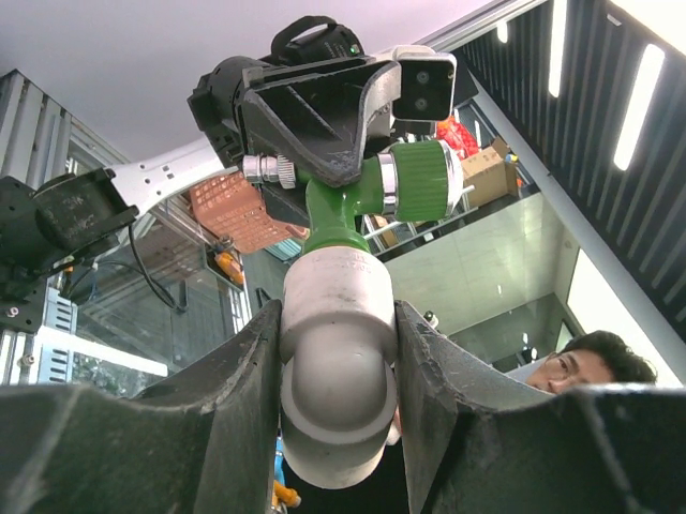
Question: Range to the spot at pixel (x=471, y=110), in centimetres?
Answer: About 467.0 centimetres from the camera.

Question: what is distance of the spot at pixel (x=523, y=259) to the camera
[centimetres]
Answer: It's about 459.1 centimetres away.

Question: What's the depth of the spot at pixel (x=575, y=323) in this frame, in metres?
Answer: I'd say 4.539 metres.

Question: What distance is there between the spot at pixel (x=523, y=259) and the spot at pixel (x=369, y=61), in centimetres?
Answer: I get 475.3 centimetres.

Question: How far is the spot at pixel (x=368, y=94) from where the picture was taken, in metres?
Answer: It's about 0.223 metres away.

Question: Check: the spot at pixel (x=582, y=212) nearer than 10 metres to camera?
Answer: yes

